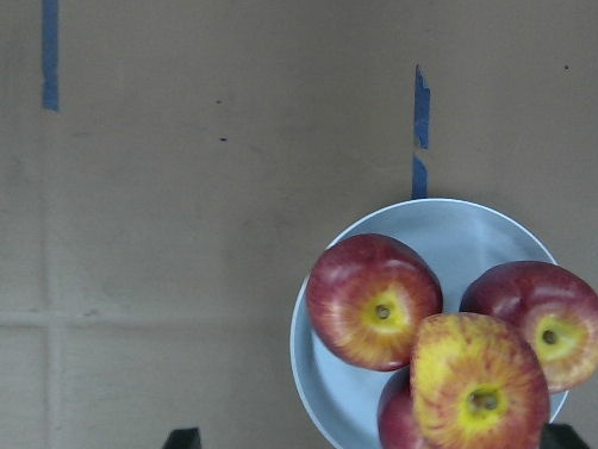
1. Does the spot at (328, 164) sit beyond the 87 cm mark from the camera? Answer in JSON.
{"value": false}
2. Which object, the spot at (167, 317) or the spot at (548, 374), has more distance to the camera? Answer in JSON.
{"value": "spot at (167, 317)"}
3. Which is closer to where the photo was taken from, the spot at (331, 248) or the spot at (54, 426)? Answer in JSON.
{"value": "spot at (331, 248)"}
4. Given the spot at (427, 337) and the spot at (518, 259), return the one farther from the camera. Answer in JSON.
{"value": "spot at (518, 259)"}
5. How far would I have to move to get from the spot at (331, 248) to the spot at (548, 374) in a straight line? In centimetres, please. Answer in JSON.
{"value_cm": 13.6}
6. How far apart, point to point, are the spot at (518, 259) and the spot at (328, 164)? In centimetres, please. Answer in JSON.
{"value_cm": 13.8}
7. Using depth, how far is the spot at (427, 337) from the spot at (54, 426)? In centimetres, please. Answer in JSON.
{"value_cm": 26.1}
